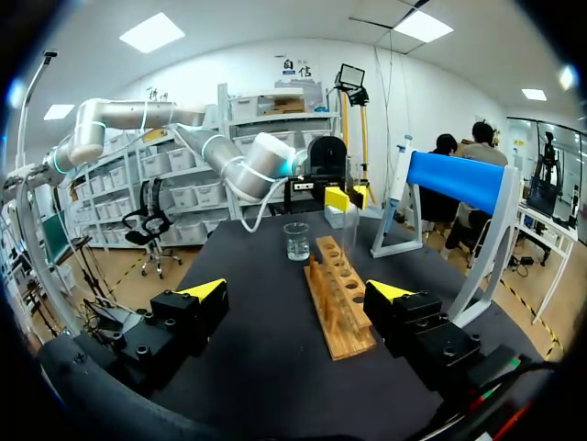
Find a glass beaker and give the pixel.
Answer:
(297,242)

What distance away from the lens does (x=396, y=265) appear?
415 millimetres

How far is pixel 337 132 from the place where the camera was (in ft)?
6.486

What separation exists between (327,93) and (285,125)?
658 mm

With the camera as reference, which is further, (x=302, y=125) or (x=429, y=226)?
(x=302, y=125)

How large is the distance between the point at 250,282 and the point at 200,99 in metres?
2.534

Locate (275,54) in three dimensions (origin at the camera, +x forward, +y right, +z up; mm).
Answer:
(1852, -281, 2070)

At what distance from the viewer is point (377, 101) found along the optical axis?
7.025ft

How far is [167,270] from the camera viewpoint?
1.672 metres

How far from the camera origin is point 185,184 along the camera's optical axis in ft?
6.977

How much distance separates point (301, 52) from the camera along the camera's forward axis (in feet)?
6.121

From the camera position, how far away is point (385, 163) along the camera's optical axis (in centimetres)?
242.4

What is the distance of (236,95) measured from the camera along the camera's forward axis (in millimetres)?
1997

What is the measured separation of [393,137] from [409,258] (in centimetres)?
247.9

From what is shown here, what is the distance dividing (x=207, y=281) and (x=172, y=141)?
7.766 ft

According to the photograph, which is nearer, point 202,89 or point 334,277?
point 334,277

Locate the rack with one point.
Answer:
(341,308)

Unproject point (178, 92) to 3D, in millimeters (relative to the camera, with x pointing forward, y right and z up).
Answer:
(1869, -1623, 1675)

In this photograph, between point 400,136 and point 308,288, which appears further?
point 400,136
